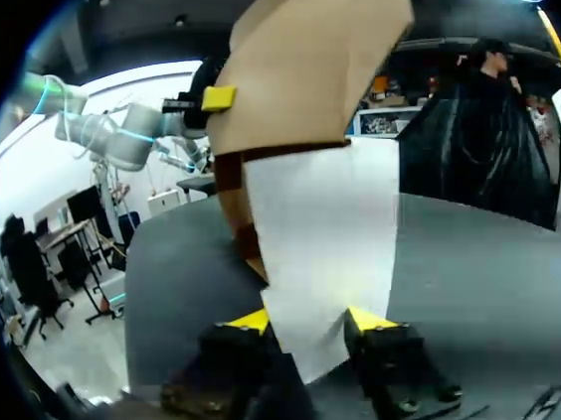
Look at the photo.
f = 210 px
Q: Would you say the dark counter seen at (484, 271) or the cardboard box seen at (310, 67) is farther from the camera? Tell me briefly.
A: The dark counter is the more distant one.
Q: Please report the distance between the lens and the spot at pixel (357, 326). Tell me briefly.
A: Looks like 7.8 cm.
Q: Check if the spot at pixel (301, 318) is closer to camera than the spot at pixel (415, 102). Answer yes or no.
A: yes
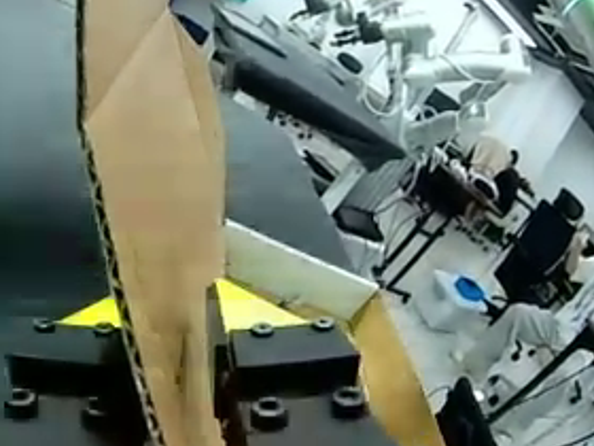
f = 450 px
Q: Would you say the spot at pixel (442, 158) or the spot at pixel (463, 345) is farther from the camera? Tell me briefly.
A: The spot at pixel (463, 345) is the more distant one.
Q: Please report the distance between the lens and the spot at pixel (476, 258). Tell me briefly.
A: Looks like 476.8 cm.
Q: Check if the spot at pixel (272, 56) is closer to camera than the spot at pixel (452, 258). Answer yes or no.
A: yes
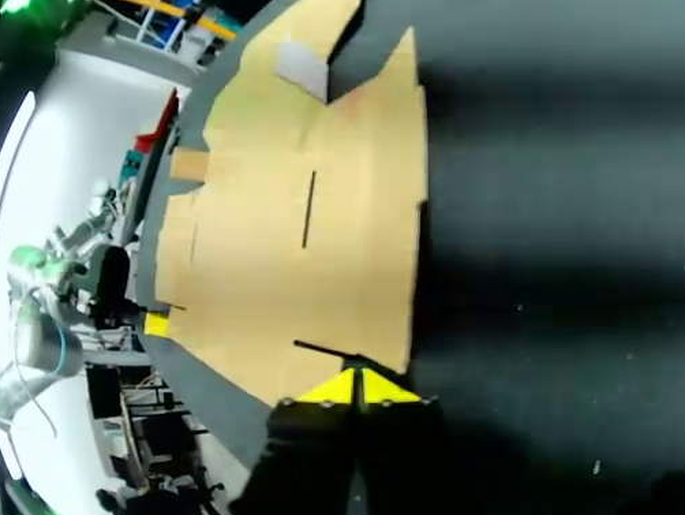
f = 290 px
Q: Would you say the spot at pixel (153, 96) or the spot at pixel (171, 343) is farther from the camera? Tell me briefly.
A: The spot at pixel (153, 96) is the more distant one.
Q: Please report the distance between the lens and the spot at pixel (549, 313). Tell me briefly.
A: Looks like 6.9 cm.
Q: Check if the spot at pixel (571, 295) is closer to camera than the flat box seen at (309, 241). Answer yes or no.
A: yes
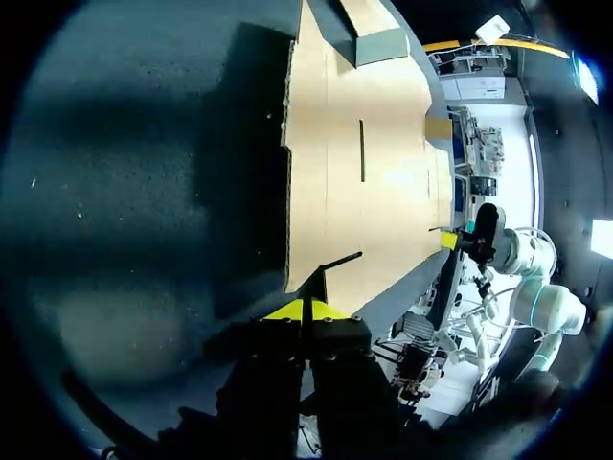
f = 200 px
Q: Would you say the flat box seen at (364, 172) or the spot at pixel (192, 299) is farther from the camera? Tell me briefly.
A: The flat box seen at (364, 172) is the more distant one.
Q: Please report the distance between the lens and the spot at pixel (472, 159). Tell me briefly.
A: Looks like 297.7 cm.
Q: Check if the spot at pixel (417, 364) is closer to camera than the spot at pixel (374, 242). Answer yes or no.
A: no
